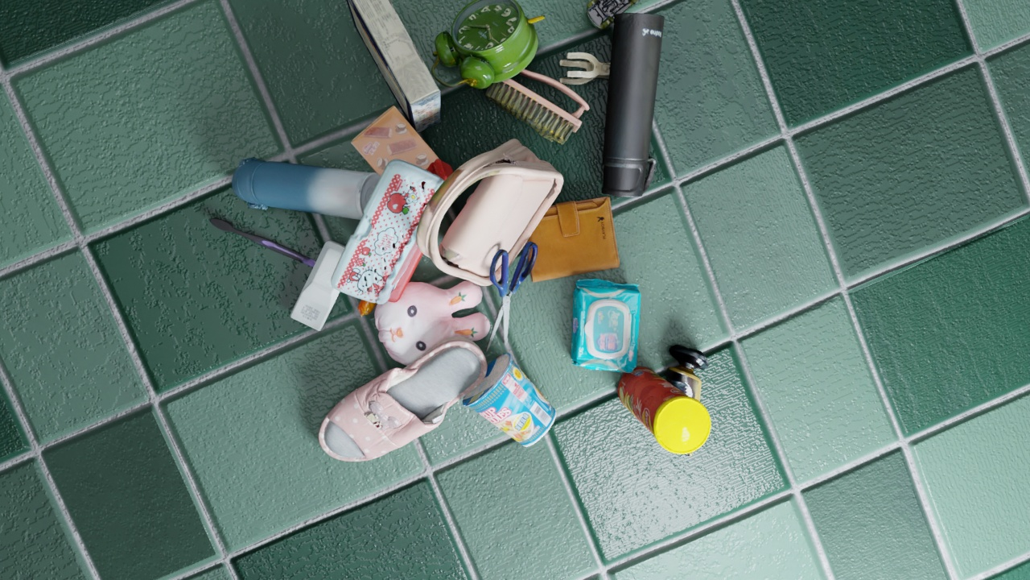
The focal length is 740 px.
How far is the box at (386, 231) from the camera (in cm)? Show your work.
Edge pixels: (422, 168), (360, 299)
Physical size across the view ≈ 18.9 cm
Size in the image = √((422 − 360)² + (299 − 168)²) = 145 px
Depth = focal length × physical size / size in the image = 740 × 18.9 / 145 = 96.5 cm
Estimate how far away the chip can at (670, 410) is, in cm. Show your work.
Edge pixels: (622, 374), (697, 449)
Physical size across the view ≈ 14.3 cm
Size in the image = √((697 − 622)² + (449 − 374)²) = 106 px
Depth = focal length × physical size / size in the image = 740 × 14.3 / 106 = 99.8 cm
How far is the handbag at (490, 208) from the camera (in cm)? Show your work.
Edge pixels: (530, 150), (442, 271)
Physical size across the view ≈ 19.3 cm
Size in the image = √((530 − 442)² + (271 − 150)²) = 150 px
Depth = focal length × physical size / size in the image = 740 × 19.3 / 150 = 95.2 cm
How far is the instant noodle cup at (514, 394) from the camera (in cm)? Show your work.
Edge pixels: (485, 376), (552, 425)
Physical size across the view ≈ 11.8 cm
Size in the image = √((552 − 485)² + (425 − 376)²) = 83 px
Depth = focal length × physical size / size in the image = 740 × 11.8 / 83 = 105.2 cm
